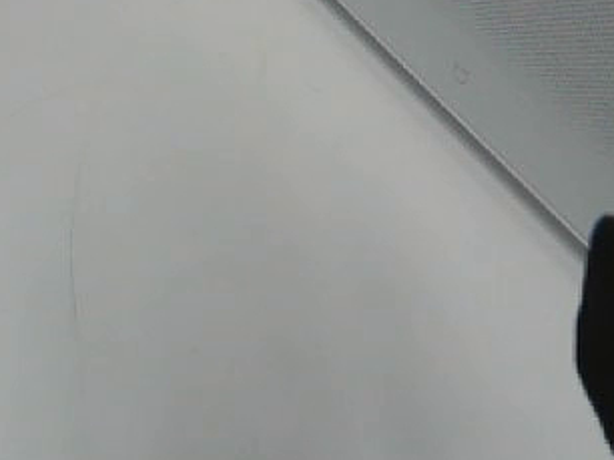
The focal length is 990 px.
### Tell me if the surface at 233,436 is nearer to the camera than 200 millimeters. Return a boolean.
False

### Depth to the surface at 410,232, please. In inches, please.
16.5 inches.

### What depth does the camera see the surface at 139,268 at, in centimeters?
39.7 centimeters.

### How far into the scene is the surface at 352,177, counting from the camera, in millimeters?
432 millimeters.

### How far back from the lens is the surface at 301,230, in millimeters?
414 millimeters.

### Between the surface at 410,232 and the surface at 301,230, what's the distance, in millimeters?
45 millimeters.

